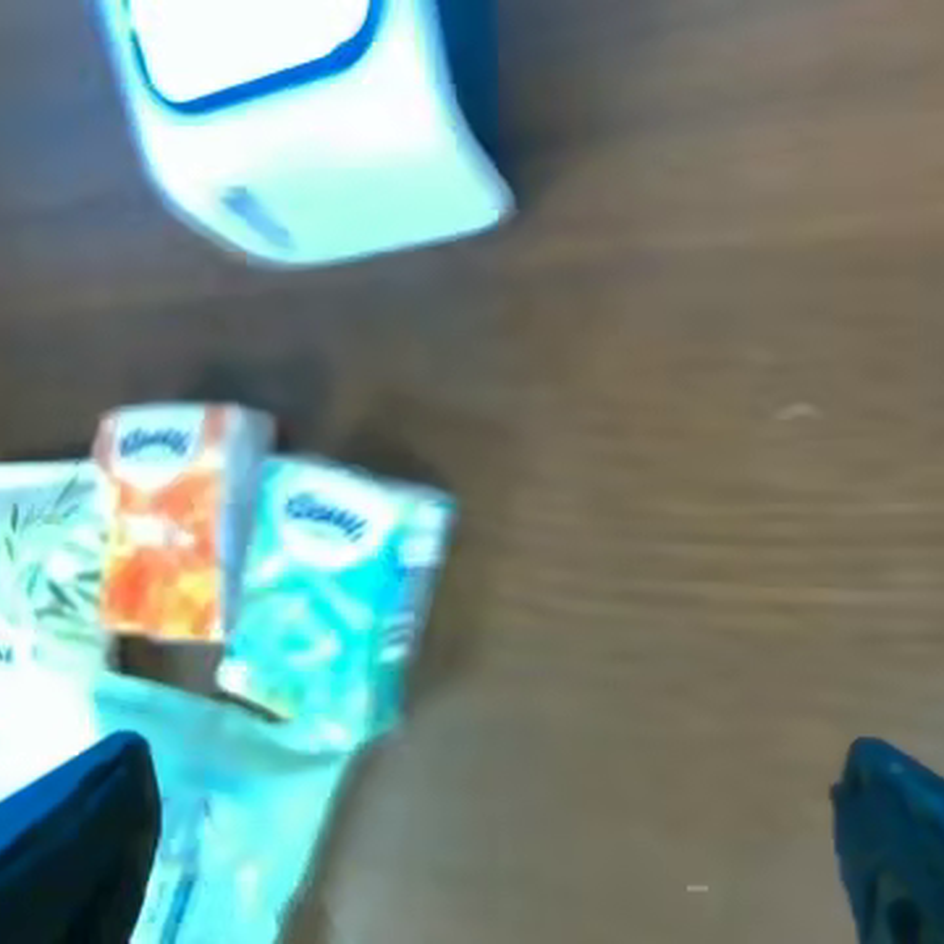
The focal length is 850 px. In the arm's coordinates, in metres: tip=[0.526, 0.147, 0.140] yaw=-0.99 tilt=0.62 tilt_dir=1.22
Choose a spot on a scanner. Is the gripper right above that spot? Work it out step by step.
Scanner: pixel (310, 119)
Going straight down, the gripper lands at: (704, 627)
Offset right in the image ~ -0.084 m
Offset up in the image ~ 0.126 m
Image right, in the arm's axes = (cos(yaw), sin(yaw)) = (cos(-0.99), sin(-0.99)) = (0.549, -0.836)
Image up, in the arm's axes = (-sin(yaw), cos(yaw)) = (0.836, 0.549)
Move = offset right * image right + offset up * image up = -0.084 * (0.549, -0.836) + 0.126 * (0.836, 0.549) = (0.059, 0.139) m
New position = tip + move = (0.526, 0.147) + (0.059, 0.139) = (0.585, 0.286) m
Length of the move = sqrt(0.059**2 + 0.139**2) = 0.151 m
Lined up (within 0.02 m)? 0.151 >= 0.02, so no
